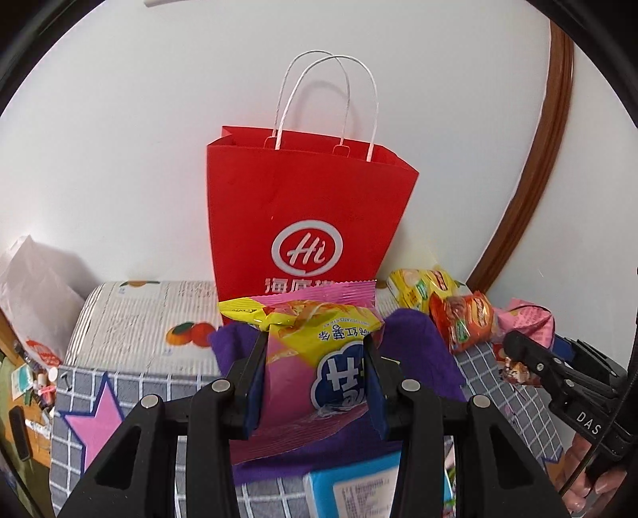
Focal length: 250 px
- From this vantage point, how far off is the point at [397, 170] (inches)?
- It's about 9.3 in away.
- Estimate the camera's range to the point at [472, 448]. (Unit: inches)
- That's 1.8 in.
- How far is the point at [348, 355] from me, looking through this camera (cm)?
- 9.4 cm, roughly.
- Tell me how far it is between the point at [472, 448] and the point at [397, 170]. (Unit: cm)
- They're about 25.4 cm apart.
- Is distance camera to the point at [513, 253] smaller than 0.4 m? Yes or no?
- no
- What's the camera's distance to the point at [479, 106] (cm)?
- Roughly 29.1 cm from the viewpoint.
